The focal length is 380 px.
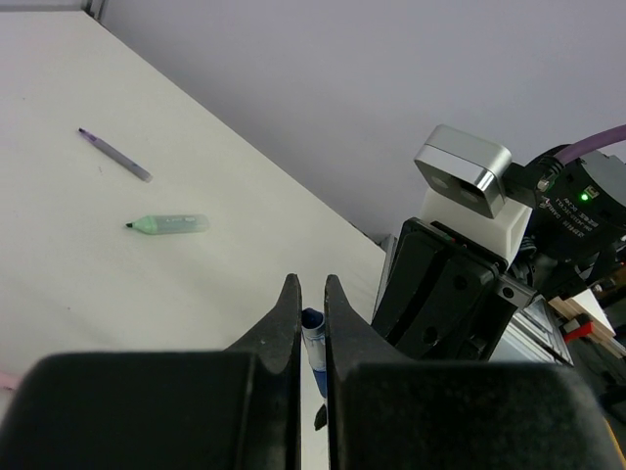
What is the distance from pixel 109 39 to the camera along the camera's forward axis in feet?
2.155

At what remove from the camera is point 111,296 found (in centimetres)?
37.5

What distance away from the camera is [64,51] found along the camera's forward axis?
0.566m

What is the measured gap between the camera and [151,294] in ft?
1.319

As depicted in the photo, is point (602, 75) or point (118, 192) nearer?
point (118, 192)

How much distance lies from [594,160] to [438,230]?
0.103 metres

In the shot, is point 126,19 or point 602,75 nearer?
point 602,75

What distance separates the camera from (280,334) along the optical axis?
0.090 metres

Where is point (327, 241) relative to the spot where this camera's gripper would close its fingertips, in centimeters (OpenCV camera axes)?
(1.7, -1.1, 51.2)

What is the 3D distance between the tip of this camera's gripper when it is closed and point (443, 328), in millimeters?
91

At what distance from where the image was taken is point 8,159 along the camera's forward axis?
0.402 meters

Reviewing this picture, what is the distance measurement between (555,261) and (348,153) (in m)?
0.529

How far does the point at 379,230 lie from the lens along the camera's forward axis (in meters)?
0.817

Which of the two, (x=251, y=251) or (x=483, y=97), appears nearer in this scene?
(x=251, y=251)

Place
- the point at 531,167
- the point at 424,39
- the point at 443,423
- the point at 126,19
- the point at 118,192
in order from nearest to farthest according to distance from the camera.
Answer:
the point at 443,423 → the point at 531,167 → the point at 118,192 → the point at 424,39 → the point at 126,19

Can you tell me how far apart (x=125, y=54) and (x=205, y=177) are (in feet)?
0.964

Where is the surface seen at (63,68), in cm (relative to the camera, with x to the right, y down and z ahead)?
(-36.6, -24.1, 54.2)

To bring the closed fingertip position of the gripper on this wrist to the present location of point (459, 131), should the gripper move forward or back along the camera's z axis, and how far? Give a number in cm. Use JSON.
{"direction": "forward", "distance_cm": 3.7}

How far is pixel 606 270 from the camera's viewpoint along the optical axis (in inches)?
11.53

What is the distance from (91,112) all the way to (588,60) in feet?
2.398

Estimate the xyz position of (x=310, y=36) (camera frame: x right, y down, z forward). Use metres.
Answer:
(-0.014, -0.344, 0.656)

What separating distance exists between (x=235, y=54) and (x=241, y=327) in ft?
1.690

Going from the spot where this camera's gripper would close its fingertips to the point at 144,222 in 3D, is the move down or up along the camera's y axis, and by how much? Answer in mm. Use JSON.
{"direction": "up", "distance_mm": 35}

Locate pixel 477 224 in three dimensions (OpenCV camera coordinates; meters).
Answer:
(0.087, -0.007, 0.208)

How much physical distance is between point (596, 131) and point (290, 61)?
529mm

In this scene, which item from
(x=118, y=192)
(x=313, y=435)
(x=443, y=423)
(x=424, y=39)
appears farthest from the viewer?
(x=424, y=39)

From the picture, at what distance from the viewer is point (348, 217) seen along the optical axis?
2.682 feet
